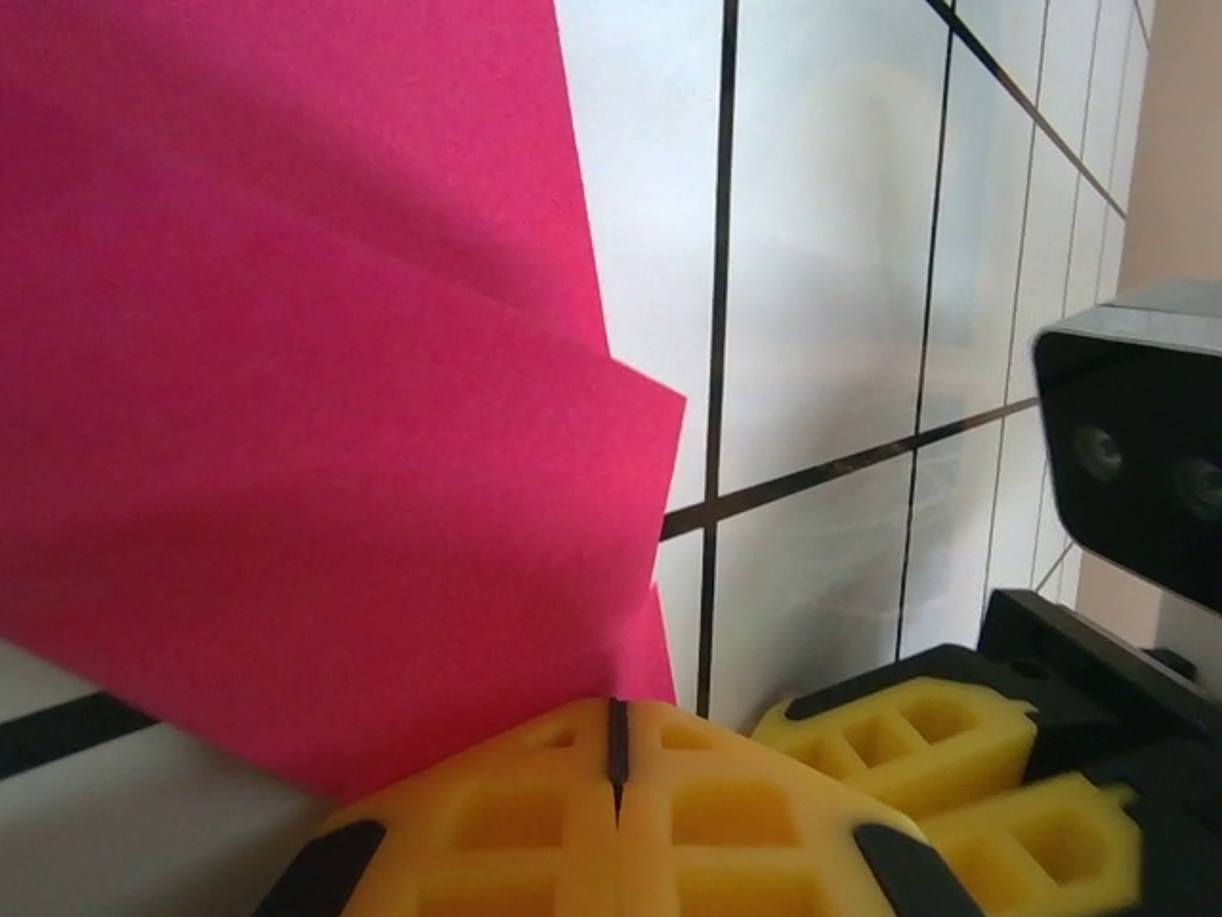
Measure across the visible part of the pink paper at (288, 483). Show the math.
Physical size ≈ 3.9 cm
Edge pixels: (181, 726), (389, 259)
Apparent size = sqrt((389 - 181)^2 + (726 - 259)^2) = 511 px
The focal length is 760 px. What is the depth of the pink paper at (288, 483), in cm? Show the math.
Distance = focal length * physical size / apparent size = 760 * 3.9 / 511 = 5.8 cm
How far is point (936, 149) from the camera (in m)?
0.178
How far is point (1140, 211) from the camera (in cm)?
51.2
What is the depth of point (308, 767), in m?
0.064
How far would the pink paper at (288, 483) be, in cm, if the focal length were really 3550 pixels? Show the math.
Distance = focal length * physical size / apparent size = 3550 * 3.9 / 511 = 27.1 cm
